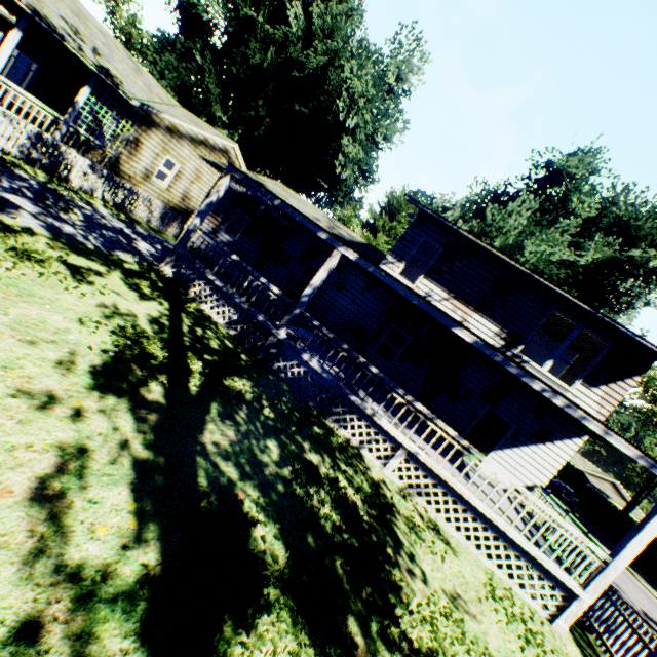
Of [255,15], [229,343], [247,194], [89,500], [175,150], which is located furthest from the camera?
[255,15]

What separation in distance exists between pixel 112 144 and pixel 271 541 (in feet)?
65.0

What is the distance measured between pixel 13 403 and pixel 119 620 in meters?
2.56

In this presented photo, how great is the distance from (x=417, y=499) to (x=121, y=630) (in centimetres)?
772

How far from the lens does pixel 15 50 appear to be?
57.2 feet

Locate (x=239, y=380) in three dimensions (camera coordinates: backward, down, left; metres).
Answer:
(-8.02, 1.26, 2.17)

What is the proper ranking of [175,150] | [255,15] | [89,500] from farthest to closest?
1. [255,15]
2. [175,150]
3. [89,500]

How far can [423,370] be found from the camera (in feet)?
45.1

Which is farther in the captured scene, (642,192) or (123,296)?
(642,192)

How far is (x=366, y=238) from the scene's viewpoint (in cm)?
3105

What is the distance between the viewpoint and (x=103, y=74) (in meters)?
13.3

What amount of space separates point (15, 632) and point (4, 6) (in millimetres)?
26607

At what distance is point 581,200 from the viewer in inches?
1077

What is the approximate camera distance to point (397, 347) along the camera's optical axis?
47.2 feet

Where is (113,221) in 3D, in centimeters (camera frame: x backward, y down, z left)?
(-1335, -436, 874)

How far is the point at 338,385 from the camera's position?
9492 millimetres

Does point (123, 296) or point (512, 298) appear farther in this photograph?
point (512, 298)

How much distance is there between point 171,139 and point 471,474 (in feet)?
69.7

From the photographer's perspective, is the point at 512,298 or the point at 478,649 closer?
the point at 478,649

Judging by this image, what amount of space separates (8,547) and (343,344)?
784 centimetres

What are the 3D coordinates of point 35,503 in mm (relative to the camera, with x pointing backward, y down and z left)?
(-2943, 1568, 2626)

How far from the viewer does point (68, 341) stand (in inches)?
202

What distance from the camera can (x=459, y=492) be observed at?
838 centimetres
